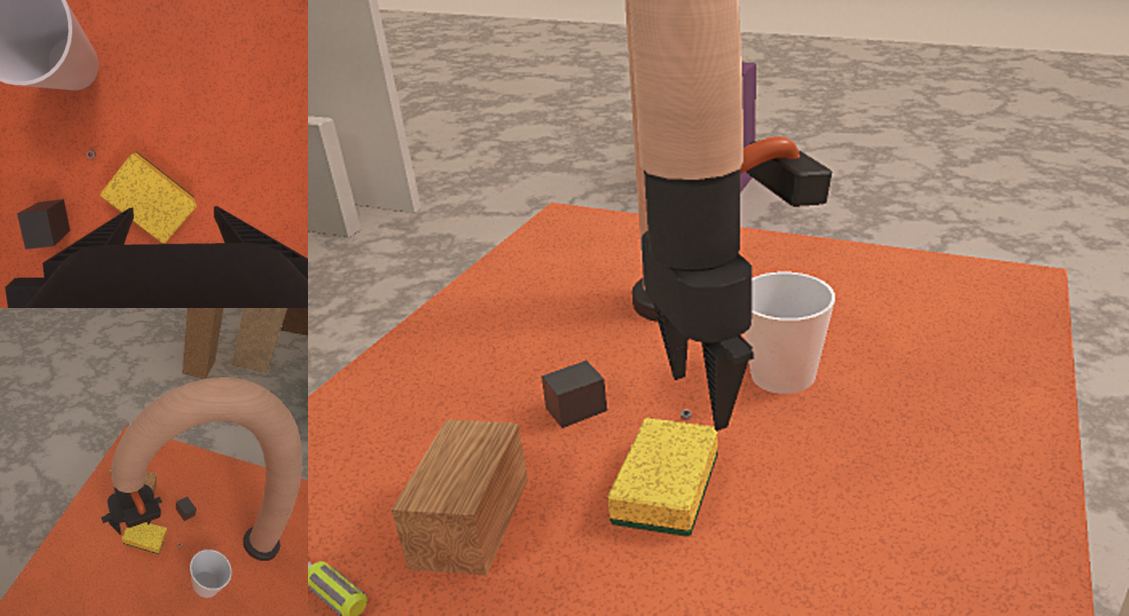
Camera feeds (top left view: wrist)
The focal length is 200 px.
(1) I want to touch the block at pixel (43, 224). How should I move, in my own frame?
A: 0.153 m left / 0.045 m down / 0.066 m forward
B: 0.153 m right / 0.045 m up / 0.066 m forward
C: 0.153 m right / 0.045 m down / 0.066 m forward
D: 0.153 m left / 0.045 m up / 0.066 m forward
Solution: A
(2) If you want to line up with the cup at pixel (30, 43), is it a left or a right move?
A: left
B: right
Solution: A
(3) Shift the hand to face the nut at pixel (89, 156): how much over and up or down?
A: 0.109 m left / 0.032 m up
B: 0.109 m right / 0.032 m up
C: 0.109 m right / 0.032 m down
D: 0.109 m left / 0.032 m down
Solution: A
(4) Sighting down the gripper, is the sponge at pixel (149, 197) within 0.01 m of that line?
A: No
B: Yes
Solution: A
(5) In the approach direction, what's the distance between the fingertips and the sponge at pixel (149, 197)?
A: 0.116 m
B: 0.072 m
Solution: B
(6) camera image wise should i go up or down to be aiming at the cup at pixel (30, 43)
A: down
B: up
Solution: B
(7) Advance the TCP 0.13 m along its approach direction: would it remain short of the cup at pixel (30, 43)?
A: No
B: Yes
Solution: A
